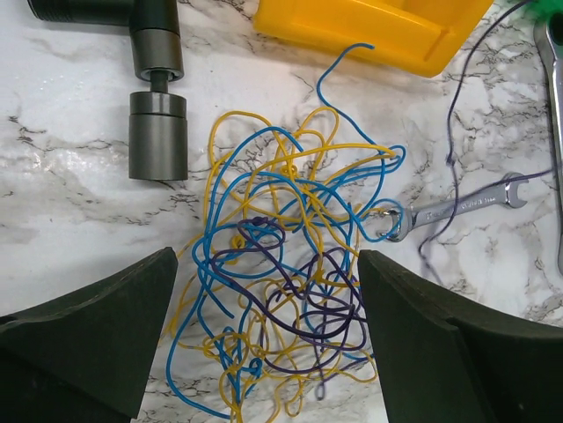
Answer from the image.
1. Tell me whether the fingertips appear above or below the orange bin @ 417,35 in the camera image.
below
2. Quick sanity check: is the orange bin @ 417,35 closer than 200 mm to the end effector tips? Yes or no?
yes
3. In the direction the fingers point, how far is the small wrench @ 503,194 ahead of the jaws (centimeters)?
approximately 10.6 cm
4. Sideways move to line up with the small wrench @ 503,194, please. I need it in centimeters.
18.1 cm right
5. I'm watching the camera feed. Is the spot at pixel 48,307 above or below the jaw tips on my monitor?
below
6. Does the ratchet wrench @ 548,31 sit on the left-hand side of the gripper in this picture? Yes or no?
no
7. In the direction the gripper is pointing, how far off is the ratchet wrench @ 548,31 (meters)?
approximately 0.212 m
